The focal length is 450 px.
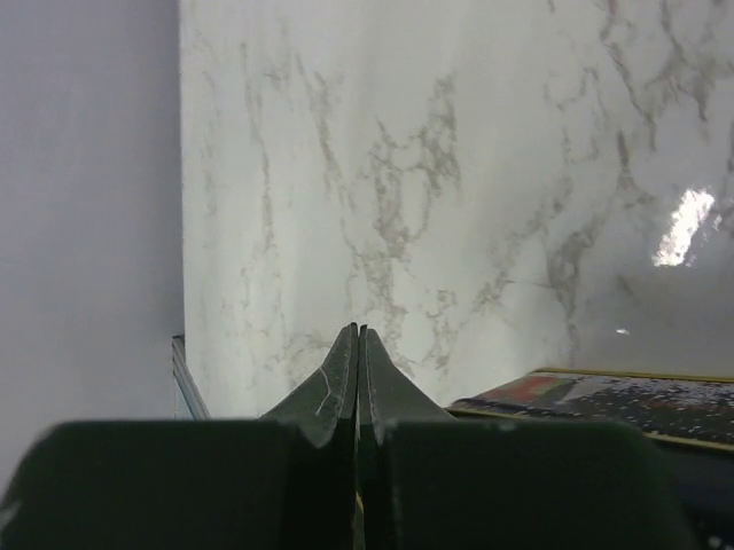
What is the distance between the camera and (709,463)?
77 millimetres

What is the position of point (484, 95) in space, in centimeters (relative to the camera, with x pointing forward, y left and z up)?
(17.8, -4.8, 7.2)

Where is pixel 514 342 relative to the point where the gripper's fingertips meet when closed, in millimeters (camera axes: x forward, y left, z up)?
(33, -63, -6)

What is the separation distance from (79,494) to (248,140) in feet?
1.25

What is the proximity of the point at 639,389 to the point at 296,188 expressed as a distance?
25.1 cm

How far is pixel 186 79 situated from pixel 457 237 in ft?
1.46

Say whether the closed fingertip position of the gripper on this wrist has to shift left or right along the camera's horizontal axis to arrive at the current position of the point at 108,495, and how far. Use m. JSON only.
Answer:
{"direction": "left", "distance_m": 0.016}

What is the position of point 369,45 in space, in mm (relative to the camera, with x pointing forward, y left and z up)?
(232, -3, 120)

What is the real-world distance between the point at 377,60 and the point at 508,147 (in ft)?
0.32

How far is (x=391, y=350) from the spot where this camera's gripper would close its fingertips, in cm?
10.6

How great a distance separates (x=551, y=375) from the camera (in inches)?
6.38

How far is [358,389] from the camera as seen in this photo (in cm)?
9.3

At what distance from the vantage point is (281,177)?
13.30 inches

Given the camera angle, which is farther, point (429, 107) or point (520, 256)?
point (429, 107)

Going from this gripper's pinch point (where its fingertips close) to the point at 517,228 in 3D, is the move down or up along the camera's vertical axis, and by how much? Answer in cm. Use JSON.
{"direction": "up", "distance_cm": 3.9}

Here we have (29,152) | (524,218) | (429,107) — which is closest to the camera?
(524,218)

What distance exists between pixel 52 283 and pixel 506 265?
0.65 meters

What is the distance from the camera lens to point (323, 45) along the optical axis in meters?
0.27

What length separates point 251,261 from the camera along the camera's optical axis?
1.350 ft

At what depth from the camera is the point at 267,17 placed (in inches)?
12.70

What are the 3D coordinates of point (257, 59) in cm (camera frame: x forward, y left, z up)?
(34.6, 8.3, 16.9)

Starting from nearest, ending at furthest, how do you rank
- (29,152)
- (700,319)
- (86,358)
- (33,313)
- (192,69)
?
(700,319) → (192,69) → (29,152) → (33,313) → (86,358)

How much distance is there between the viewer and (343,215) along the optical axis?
274 millimetres

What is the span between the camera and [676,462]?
0.08 meters

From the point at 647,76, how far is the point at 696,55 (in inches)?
0.48

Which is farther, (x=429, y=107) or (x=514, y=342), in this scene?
(x=429, y=107)

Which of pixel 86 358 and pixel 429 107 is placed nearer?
pixel 429 107
